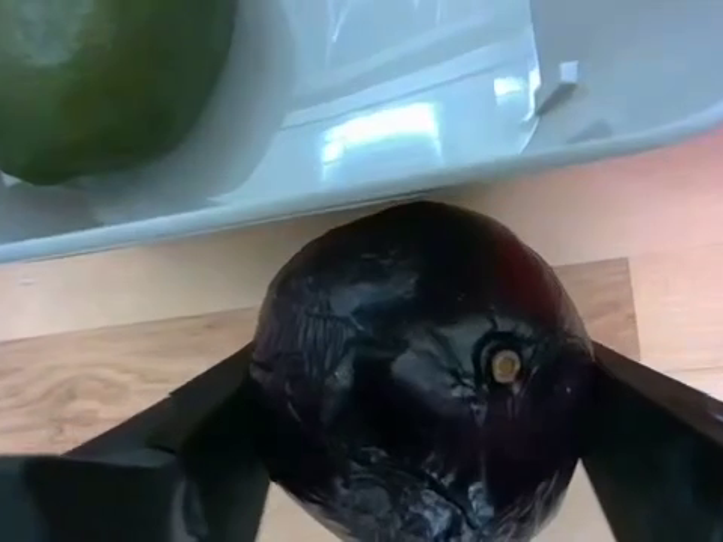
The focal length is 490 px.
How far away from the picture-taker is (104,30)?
0.08m

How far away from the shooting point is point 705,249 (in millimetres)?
119

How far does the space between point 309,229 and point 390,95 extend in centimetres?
4.0

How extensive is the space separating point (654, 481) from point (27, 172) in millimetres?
123

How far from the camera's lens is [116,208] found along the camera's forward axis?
5.01 inches

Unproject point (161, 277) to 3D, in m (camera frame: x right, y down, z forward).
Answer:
(-0.054, 0.002, 0.133)

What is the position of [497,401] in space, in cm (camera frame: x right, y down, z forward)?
(2.1, 2.0, 7.3)

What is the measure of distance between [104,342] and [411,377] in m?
0.10

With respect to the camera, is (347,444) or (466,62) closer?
(347,444)

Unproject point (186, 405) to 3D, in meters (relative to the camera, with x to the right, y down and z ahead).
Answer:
(-0.026, 0.020, 0.073)

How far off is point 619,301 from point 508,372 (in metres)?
0.07

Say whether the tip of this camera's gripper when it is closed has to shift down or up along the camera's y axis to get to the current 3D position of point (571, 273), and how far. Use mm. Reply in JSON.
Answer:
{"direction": "up", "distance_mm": 20}

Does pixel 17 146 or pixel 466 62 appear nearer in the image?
pixel 17 146

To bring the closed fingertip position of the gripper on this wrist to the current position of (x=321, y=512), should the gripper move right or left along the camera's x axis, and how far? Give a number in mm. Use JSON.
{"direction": "left", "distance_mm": 20}

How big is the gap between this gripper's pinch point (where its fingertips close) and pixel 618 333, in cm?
5.4

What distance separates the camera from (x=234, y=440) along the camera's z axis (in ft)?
0.24

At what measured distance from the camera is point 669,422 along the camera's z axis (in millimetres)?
67

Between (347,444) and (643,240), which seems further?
(643,240)

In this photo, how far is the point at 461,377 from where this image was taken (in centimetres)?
7.3

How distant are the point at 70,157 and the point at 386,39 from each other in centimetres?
7.7

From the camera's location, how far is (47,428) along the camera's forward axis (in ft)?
0.45

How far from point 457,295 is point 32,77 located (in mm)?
80

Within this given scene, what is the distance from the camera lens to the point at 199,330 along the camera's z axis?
0.13m

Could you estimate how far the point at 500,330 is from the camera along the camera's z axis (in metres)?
0.07

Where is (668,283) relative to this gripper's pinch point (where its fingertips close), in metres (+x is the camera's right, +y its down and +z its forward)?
(0.064, -0.017, 0.011)
